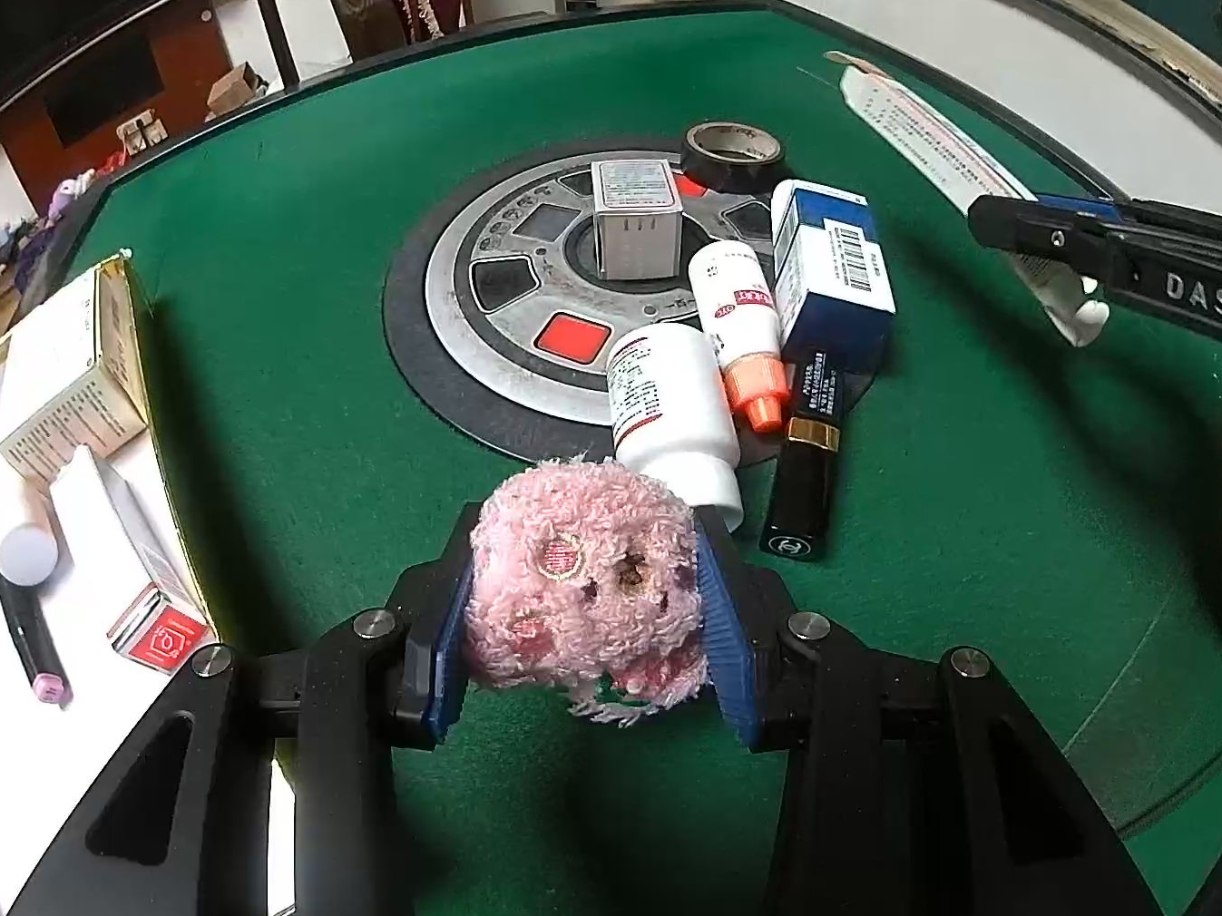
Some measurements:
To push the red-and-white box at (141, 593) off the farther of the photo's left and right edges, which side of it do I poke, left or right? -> left
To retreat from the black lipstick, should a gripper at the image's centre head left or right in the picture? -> left
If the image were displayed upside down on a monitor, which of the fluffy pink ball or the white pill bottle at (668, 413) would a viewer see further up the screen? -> the fluffy pink ball
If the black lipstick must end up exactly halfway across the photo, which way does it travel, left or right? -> left
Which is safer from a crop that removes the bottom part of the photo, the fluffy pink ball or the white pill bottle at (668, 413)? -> the white pill bottle
